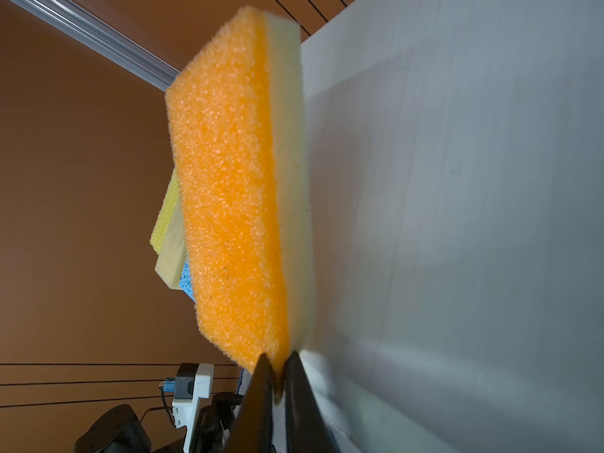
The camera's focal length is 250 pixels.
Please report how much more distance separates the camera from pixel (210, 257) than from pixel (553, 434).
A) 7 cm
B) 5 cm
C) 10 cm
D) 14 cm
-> B
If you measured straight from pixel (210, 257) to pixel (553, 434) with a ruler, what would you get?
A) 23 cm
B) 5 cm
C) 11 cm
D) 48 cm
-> C
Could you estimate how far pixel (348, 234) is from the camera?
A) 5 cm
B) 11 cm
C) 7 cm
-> B
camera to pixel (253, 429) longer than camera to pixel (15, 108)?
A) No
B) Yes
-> A
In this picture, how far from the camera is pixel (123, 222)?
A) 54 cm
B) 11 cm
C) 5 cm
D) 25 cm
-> A
